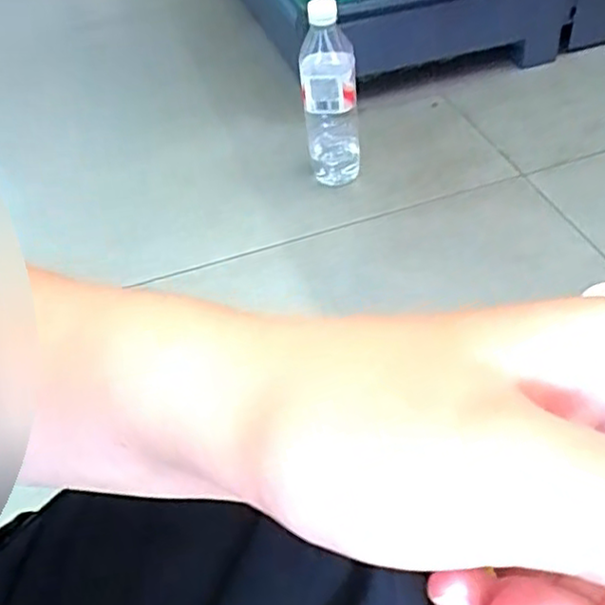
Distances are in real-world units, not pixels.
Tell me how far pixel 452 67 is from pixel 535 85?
0.13 m

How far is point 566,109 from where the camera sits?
36.96 inches

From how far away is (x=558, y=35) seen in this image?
3.402 feet

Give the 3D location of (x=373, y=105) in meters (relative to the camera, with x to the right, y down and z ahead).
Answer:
(0.108, -0.297, 1.021)

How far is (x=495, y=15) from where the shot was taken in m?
1.00

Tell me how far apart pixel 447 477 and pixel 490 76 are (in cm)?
104.1

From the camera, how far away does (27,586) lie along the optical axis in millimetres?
311

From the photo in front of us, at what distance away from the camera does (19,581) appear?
0.32 meters

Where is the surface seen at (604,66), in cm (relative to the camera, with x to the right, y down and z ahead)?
(45.5, -35.5, 101.5)

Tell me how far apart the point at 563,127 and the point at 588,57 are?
0.21m

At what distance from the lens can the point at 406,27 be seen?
97.5cm

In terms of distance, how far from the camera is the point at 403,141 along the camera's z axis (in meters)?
0.99

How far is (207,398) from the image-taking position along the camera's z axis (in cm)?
14.6

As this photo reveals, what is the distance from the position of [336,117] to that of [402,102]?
9.45 inches

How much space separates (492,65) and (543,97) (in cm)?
11.8

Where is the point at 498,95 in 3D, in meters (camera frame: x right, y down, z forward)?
(0.289, -0.306, 0.997)

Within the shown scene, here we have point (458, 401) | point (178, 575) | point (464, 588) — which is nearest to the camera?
point (458, 401)

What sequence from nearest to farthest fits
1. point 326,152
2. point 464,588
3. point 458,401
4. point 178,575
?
1. point 458,401
2. point 464,588
3. point 178,575
4. point 326,152

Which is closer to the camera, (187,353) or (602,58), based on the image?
(187,353)

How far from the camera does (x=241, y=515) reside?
0.958 ft

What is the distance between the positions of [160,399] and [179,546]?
0.542 ft

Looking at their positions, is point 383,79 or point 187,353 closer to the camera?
point 187,353

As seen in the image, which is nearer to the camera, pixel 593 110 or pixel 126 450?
pixel 126 450
